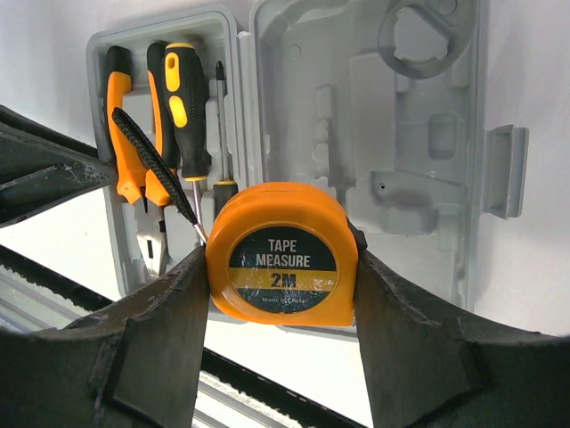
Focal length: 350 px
Centring the grey moulded plastic case at <374, 133> horizontally in the frame: does it need to travel right or left?
Left.
Please state how far the grey moulded plastic case at <374, 133> has to travel left/right, up/down and forward/back, in directions relative to the camera, to get to the round orange plastic tape measure at <282, 254>. No need to be exact.
Left: 0.05 m; down: 0.06 m; back: 0.07 m.
Please say whether the round orange plastic tape measure at <282, 254> is too wide for gripper fingers that open to 0.099 m. Write 1 for yes and 0 for no.
0
